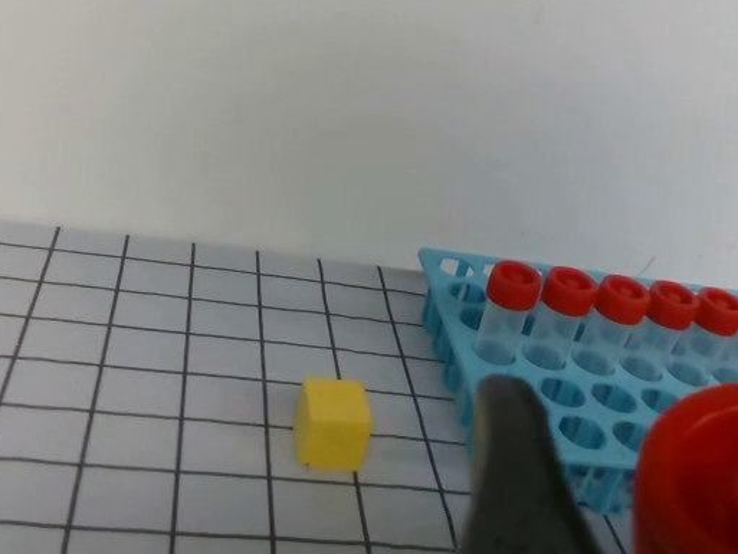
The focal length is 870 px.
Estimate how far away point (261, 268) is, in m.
0.683
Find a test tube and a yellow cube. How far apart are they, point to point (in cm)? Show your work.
Test tube: pixel (514, 284), depth ≈ 50.0 cm
Yellow cube: pixel (333, 428), depth ≈ 48.4 cm
Difference across the image ≈ 13.0 cm
Depth difference = 50.0 - 48.4 = 1.6 cm
Total distance = √(difference across the image² + depth difference²) = √(13.0² + 1.6²) = 13.1 cm
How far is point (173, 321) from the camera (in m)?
0.595
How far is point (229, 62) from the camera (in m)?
0.612
